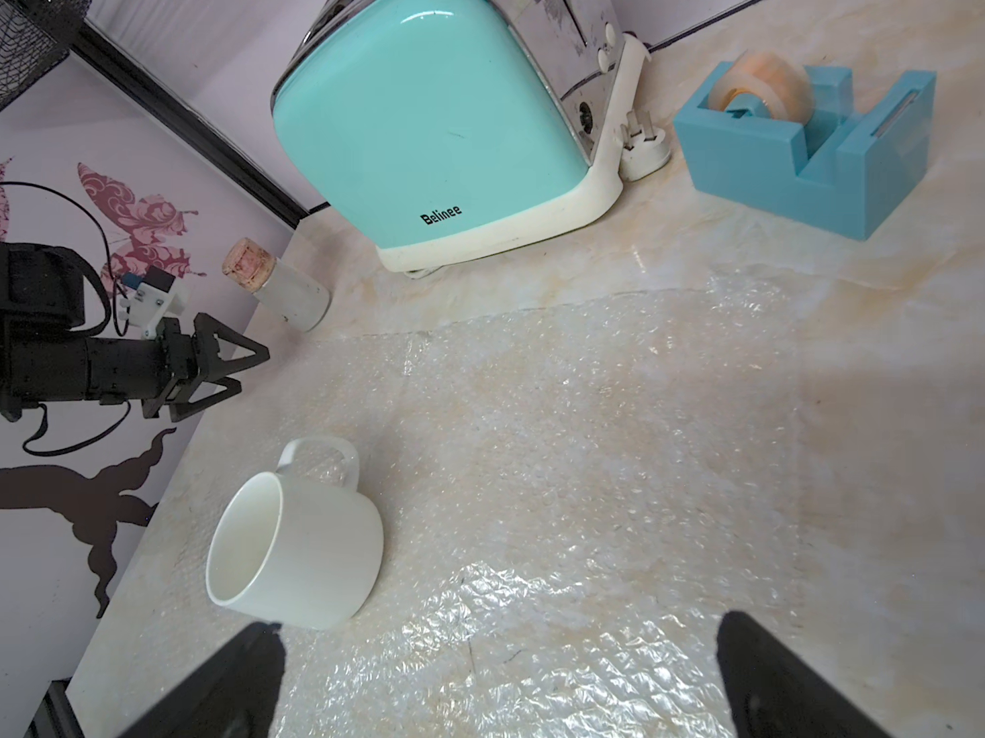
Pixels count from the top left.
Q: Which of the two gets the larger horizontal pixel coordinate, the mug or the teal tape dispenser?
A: the teal tape dispenser
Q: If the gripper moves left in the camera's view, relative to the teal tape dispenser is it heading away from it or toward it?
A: away from it
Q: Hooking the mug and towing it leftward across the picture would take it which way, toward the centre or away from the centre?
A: away from the centre
